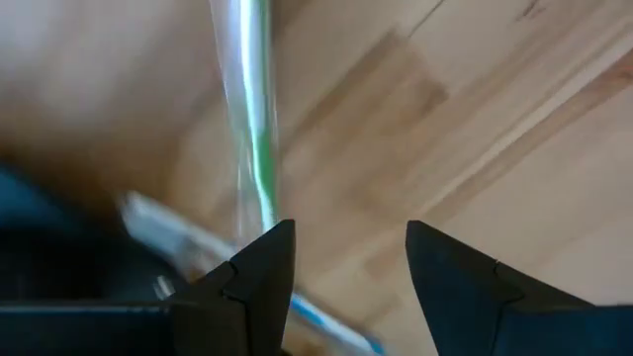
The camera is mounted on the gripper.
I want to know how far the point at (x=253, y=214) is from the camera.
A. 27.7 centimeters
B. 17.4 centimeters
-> B.
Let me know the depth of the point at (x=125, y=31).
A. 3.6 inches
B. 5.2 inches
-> B.
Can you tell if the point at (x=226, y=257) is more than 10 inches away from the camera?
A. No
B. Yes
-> A.
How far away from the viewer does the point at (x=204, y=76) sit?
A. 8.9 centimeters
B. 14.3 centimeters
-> B.
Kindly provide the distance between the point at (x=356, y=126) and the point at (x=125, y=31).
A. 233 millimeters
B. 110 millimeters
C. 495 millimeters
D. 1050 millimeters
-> B.
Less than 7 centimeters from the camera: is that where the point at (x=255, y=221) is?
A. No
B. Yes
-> A.
